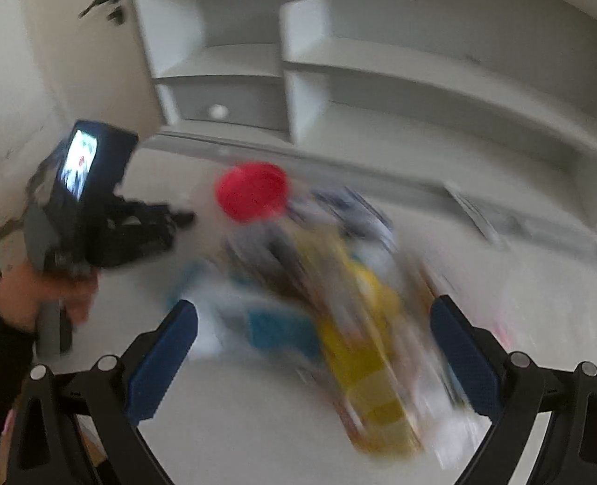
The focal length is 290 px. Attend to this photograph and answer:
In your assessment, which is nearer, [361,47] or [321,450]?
[321,450]

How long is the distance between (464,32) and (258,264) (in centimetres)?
39.3

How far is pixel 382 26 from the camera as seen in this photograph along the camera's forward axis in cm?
30.3

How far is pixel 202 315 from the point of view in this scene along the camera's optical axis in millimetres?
197

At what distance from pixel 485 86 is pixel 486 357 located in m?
0.38

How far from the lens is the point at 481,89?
271 mm

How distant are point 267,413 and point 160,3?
0.55m

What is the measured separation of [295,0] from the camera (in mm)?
311

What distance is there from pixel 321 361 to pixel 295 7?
367 mm

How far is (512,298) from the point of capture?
24.7cm

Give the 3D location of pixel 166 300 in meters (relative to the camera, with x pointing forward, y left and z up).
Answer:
(0.283, 0.144, -0.065)

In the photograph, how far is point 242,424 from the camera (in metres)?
0.21

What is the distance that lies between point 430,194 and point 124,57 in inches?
30.31

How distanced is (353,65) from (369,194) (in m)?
0.16

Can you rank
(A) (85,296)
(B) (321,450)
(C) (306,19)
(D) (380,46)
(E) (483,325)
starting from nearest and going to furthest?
(A) (85,296), (B) (321,450), (E) (483,325), (C) (306,19), (D) (380,46)

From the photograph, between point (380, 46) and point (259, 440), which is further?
point (380, 46)

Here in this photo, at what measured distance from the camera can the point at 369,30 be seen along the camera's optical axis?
1.036 feet

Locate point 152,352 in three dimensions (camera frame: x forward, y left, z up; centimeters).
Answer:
(7.4, 4.4, -3.4)

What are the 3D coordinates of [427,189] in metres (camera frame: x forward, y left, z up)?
(0.339, -0.167, 0.067)

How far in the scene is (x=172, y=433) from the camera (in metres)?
0.21

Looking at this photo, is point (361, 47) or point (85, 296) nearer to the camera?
point (85, 296)

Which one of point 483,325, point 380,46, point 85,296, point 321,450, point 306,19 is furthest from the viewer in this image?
point 380,46

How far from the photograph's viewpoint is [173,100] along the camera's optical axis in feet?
1.34
